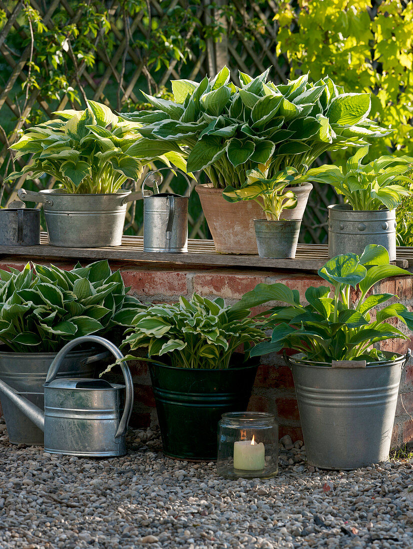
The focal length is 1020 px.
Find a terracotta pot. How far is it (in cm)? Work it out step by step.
Pixel: (240, 218)
Opposite edges: (208, 223), (306, 204)
Span in the image = √((306 - 208)² + (223 - 204)²) = 100 px
True span ≈ 30.2 cm
Distance = focal length × true span / span in the image = 1020 × 30.2 / 100 = 308.0 cm
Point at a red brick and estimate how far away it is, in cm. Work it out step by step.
Pixel: (225, 284)
Opposite edges: (193, 284), (264, 281)
Span in the image = √((264 - 193)² + (284 - 281)²) = 71 px
True span ≈ 21.4 cm
Distance = focal length × true span / span in the image = 1020 × 21.4 / 71 = 307.4 cm
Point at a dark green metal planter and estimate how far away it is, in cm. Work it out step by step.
Pixel: (197, 406)
Opposite edges: (162, 440), (255, 363)
Span in the image = √((255 - 162)² + (440 - 363)²) = 121 px
True span ≈ 34.0 cm
Distance = focal length × true span / span in the image = 1020 × 34.0 / 121 = 286.6 cm
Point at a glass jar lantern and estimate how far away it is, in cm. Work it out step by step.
Pixel: (247, 445)
Opposite edges: (245, 477), (250, 411)
Span in the image = √((250 - 245)² + (477 - 411)²) = 66 px
True span ≈ 17.8 cm
Distance = focal length × true span / span in the image = 1020 × 17.8 / 66 = 275.1 cm
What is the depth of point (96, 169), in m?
3.291
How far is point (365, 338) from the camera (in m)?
2.729
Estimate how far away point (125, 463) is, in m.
2.859
